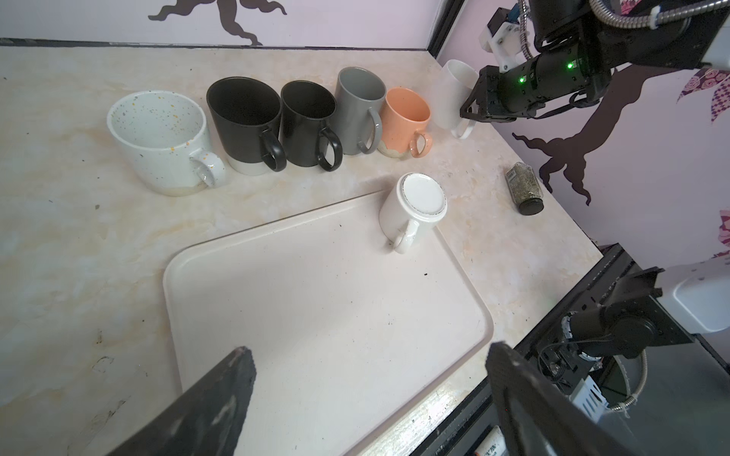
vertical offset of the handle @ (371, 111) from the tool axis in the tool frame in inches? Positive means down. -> -1.9
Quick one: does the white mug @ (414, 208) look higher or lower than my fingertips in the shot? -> Higher.
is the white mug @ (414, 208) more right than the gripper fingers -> Yes.
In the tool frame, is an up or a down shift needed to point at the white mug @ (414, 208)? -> down
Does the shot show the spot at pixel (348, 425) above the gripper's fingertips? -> No.
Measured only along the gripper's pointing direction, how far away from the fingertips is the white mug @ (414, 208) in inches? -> 10.1
